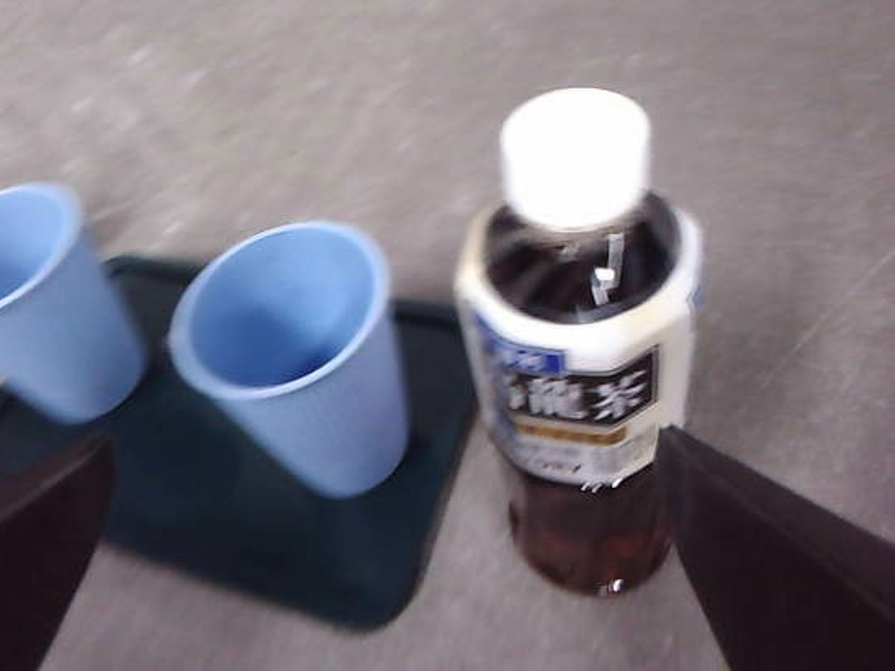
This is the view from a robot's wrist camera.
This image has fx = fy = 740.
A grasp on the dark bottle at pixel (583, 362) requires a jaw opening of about 6.1 cm.
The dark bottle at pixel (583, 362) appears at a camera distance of 18.0 cm.
